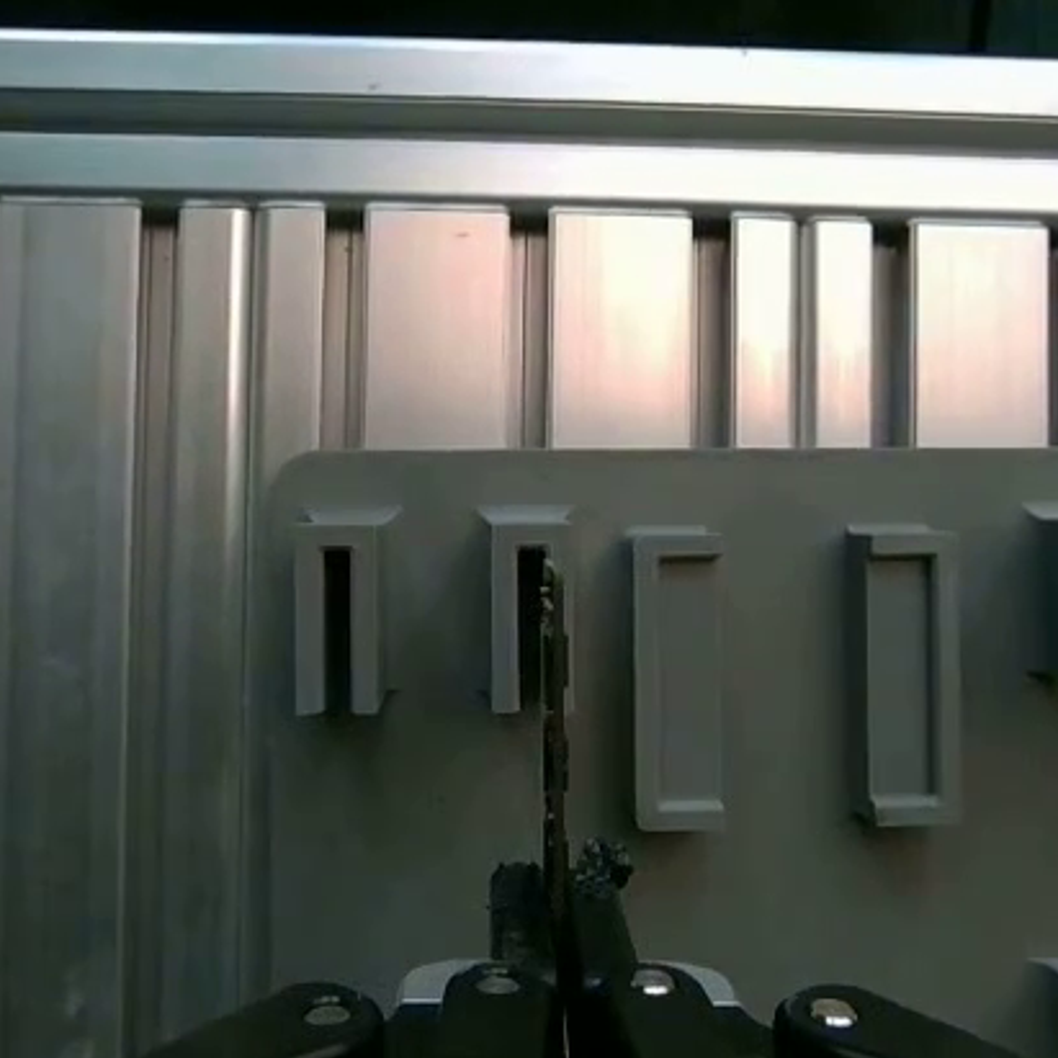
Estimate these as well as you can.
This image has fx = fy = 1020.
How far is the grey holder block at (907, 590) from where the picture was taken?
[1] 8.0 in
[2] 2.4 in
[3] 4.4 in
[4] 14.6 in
1
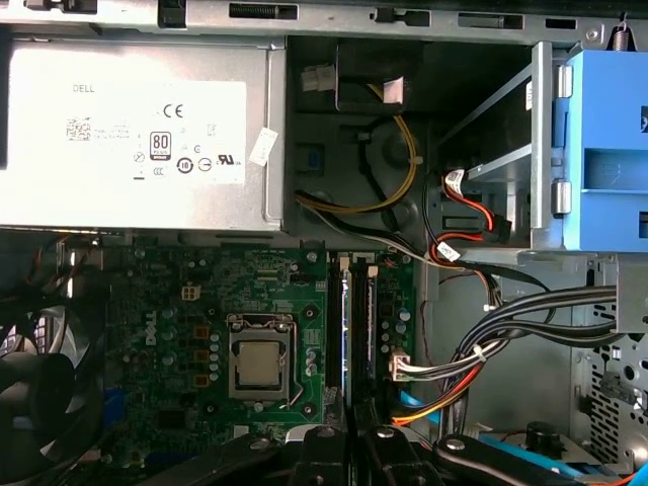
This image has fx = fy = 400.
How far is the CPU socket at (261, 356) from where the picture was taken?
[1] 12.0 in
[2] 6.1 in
1
